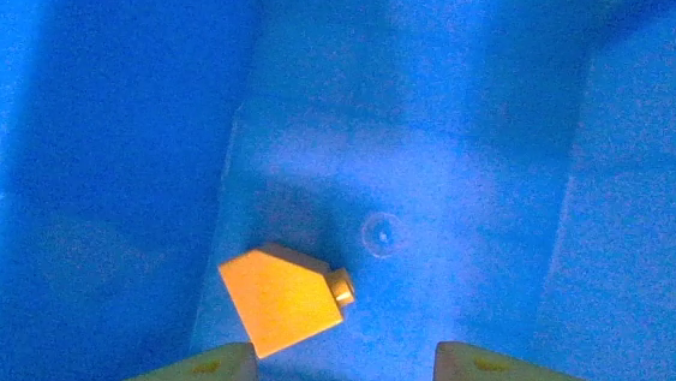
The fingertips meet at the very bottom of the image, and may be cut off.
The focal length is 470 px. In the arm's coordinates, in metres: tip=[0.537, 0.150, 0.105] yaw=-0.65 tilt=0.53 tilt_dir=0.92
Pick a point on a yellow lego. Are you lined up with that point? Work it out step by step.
Yellow lego: pixel (289, 297)
Where the gripper would land: (344, 315)
Offset right in the image ≈ -0.017 m
Offset up in the image ≈ 0.006 m
Image right, in the arm's axes = (cos(yaw), sin(yaw)) = (cos(-0.65), sin(-0.65)) = (0.796, -0.605)
Image up, in the arm's axes = (-sin(yaw), cos(yaw)) = (0.605, 0.796)
Move = offset right * image right + offset up * image up = -0.017 * (0.796, -0.605) + 0.006 * (0.605, 0.796) = (-0.010, 0.015) m
Goal = tip + move = (0.537, 0.150) + (-0.010, 0.015) = (0.527, 0.165) m
Length of the move = sqrt((-0.010)^2 + 0.015^2) = 0.018 m
Lined up (within 0.02 m)? 0.018 < 0.02, so yes
